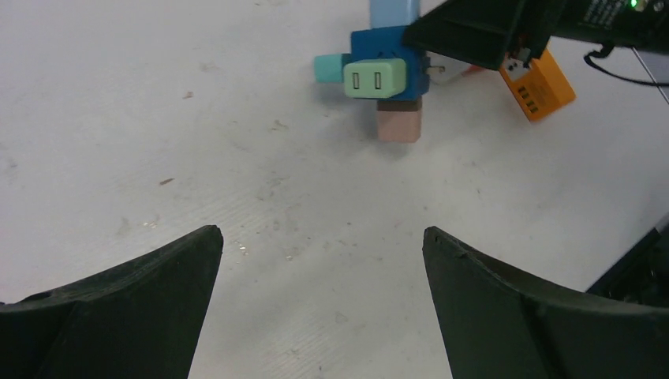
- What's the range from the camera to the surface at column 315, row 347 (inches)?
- 12.9 in
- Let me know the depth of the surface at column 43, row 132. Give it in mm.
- 307 mm
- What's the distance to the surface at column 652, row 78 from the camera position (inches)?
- 21.5 in
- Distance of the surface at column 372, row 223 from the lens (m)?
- 0.369 m
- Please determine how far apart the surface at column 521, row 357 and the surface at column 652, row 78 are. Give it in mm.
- 710 mm
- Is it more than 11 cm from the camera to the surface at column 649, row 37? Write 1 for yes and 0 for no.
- 1
